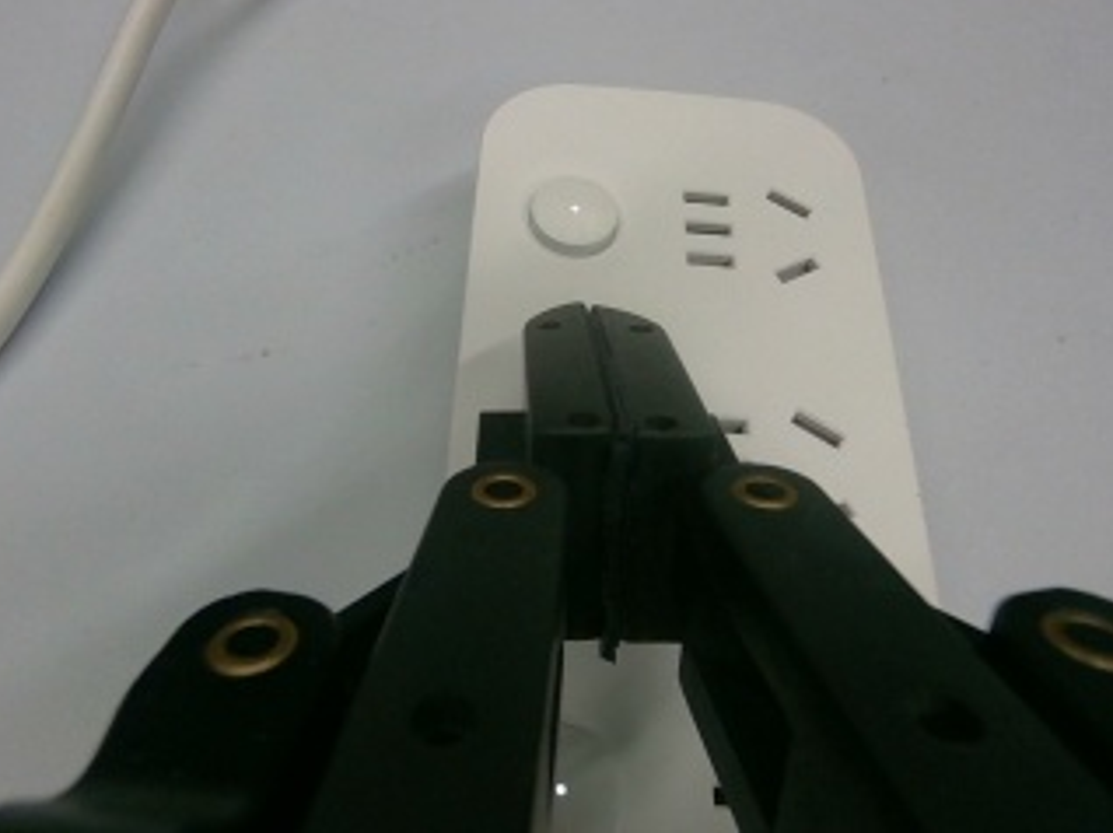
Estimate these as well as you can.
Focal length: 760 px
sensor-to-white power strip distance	130 mm
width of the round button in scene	15 mm
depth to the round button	126 mm
